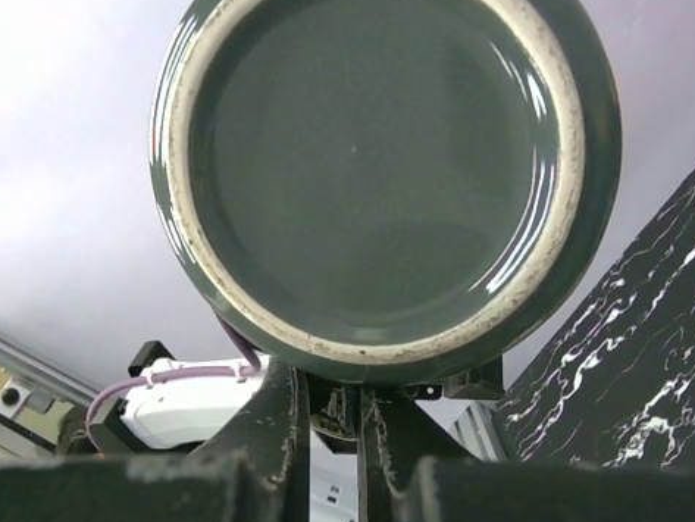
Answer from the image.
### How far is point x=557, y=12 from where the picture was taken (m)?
0.088 m

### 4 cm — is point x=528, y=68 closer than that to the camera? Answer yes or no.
No

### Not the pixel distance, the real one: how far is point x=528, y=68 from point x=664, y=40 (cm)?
73.0 cm

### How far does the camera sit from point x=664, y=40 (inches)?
27.1 in

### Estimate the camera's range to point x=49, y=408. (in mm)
820 mm

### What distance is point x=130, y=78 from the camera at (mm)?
698 mm

